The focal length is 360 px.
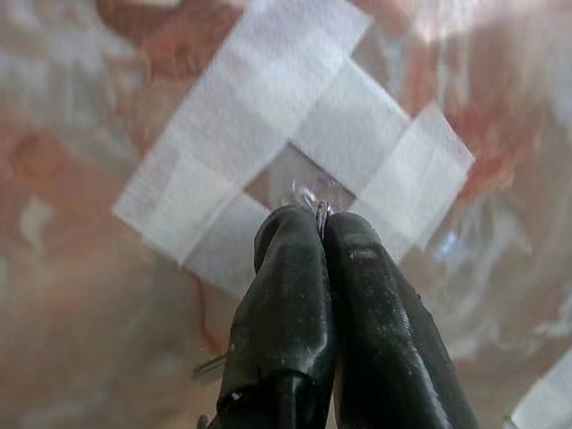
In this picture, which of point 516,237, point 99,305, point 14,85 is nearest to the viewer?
point 14,85

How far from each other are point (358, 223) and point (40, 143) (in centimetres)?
9.4

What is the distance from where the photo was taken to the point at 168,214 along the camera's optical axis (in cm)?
11.7

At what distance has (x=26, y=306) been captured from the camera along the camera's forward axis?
0.12m

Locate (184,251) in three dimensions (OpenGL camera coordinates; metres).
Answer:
(-0.034, -0.015, -0.122)

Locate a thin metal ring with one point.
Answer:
(319, 209)

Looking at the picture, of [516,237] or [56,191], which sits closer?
[56,191]

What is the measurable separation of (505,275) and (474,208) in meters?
0.04

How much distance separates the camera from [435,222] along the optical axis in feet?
0.47

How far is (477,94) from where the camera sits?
134 millimetres

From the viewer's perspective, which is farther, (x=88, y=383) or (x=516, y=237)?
(x=516, y=237)

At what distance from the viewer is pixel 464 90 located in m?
0.13

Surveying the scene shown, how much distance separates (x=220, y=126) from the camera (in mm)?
114

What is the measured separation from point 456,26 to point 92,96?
12.0cm

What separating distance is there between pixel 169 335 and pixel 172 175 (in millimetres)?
59

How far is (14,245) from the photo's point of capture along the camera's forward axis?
0.11 m

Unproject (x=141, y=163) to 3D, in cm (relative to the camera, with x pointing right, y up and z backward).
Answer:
(-4.4, 1.4, -11.1)

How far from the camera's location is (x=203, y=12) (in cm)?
10.5
